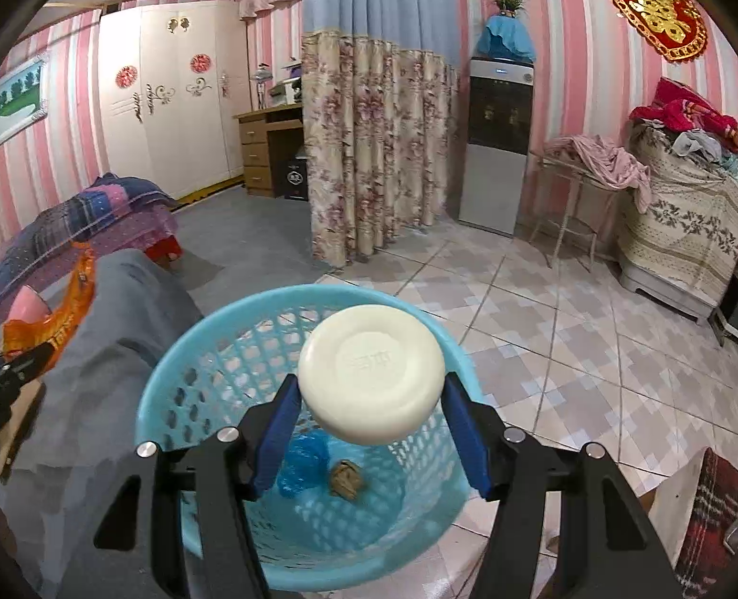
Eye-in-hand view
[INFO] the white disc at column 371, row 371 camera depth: 11 cm
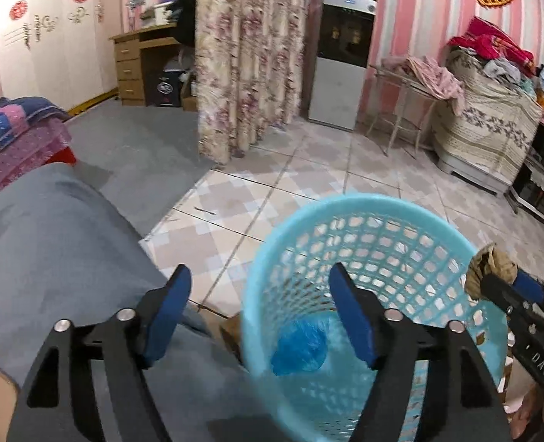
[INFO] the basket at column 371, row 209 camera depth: 24 cm
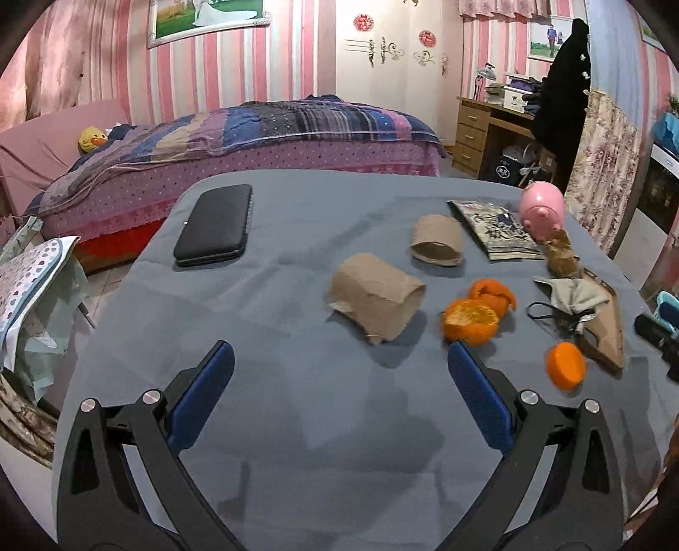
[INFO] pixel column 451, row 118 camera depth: 251 cm
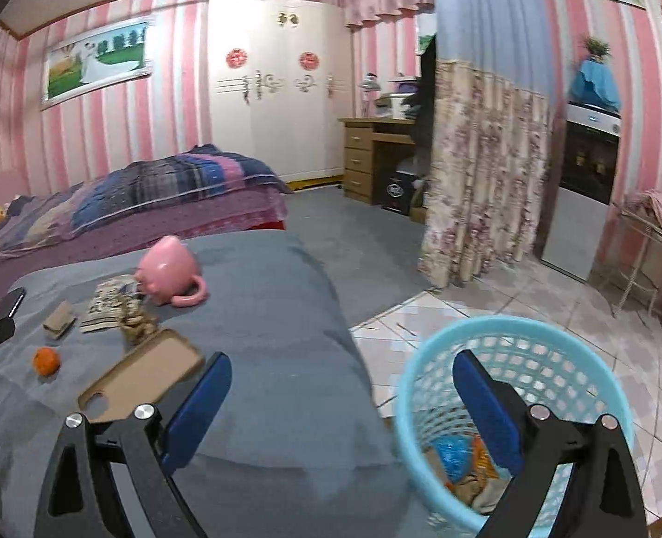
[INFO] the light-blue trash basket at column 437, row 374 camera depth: 28 cm
